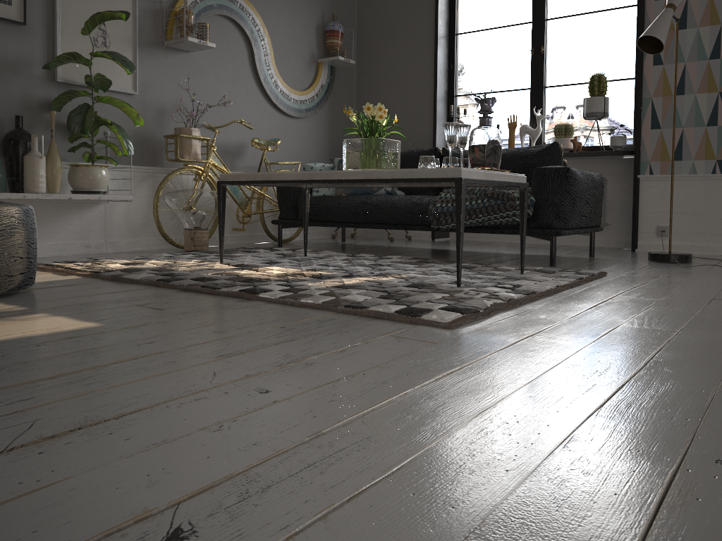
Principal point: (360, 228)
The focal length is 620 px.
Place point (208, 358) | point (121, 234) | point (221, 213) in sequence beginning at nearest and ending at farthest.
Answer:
point (208, 358), point (221, 213), point (121, 234)

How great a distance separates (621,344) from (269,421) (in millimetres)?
1023

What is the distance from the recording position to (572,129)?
5277mm

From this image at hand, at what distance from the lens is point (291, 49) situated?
565cm

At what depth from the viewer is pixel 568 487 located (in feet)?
2.63

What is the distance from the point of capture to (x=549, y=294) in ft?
8.10

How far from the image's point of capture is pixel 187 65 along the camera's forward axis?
15.5 feet

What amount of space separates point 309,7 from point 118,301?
170 inches

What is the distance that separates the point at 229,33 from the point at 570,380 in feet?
14.6

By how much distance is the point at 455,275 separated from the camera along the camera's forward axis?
2.99 metres

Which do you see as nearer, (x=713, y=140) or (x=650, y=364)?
(x=650, y=364)

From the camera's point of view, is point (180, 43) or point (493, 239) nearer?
point (180, 43)

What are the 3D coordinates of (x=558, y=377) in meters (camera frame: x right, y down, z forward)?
(0.42, 0.32, 1.32)

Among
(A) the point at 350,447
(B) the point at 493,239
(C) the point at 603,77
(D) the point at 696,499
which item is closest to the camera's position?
(D) the point at 696,499

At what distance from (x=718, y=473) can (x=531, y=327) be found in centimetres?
99

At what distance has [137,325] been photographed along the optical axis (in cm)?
180

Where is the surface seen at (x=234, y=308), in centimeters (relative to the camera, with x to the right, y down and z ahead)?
(-43, 27, 210)

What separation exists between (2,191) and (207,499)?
330 cm

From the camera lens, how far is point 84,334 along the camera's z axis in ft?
5.48

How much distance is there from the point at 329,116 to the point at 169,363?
4941mm

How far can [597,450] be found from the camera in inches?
36.3

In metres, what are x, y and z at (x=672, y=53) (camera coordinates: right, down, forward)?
(2.35, -1.32, 4.72)
